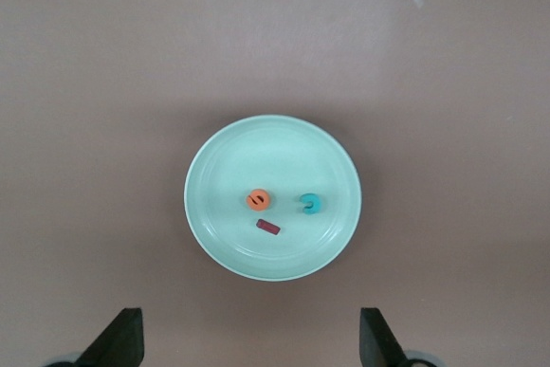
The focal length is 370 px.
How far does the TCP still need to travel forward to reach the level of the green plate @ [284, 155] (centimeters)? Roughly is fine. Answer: 26
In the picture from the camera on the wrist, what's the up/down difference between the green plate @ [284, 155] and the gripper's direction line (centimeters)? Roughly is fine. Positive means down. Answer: -6
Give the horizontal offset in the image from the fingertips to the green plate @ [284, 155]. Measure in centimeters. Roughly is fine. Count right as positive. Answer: +2
